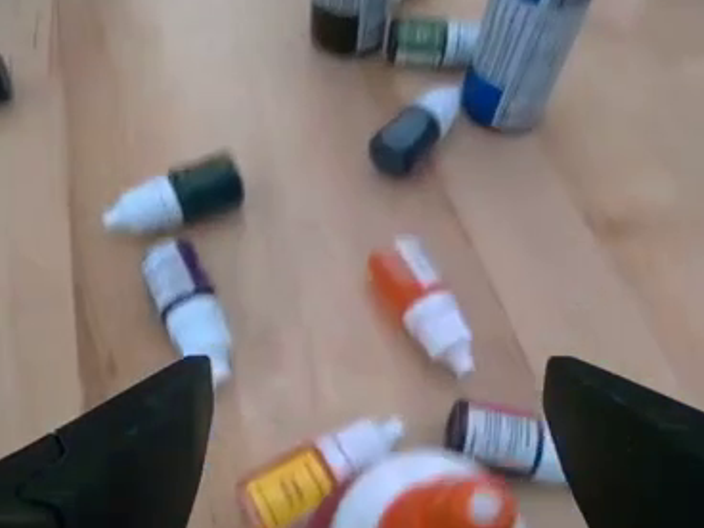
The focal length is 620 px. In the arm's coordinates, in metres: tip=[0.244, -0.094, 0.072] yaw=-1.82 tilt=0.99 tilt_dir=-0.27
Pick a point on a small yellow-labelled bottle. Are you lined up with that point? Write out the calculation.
Small yellow-labelled bottle: at (289, 484)
Spot straight below the gripper: (352, 518)
Offset right in the image ≈ -0.017 m
Offset up in the image ≈ 0.004 m
Image right, in the arm's axes = (cos(yaw), sin(yaw)) = (cos(-1.82), sin(-1.82)) = (-0.247, -0.969)
Image up, in the arm's axes = (-sin(yaw), cos(yaw)) = (0.969, -0.247)
Move = offset right × image right + offset up × image up = -0.017 × (-0.247, -0.969) + 0.004 × (0.969, -0.247) = (0.008, 0.015) m
Target = tip + move = (0.244, -0.094) + (0.008, 0.015) = (0.252, -0.079) m
Length of the move = √(0.008² + 0.015²) = 0.017 m
Lined up (within 0.02 m)? 0.017 < 0.02, so yes
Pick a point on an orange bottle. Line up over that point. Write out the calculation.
Orange bottle: at (408, 286)
Spot straight below the gripper: (352, 518)
Offset right in the image ≈ 0.017 m
Offset up in the image ≈ 0.066 m
Image right, in the arm's axes = (cos(yaw), sin(yaw)) = (cos(-1.82), sin(-1.82)) = (-0.247, -0.969)
Image up, in the arm's axes = (-sin(yaw), cos(yaw)) = (0.969, -0.247)
Move = offset right × image right + offset up × image up = 0.017 × (-0.247, -0.969) + 0.066 × (0.969, -0.247) = (0.060, -0.033) m
Target = tip + move = (0.244, -0.094) + (0.060, -0.033) = (0.304, -0.127) m
Length of the move = √(0.060² + (-0.033)²) = 0.068 m
Lined up to begin with (within 0.02 m)? 0.068 ≥ 0.02, so no
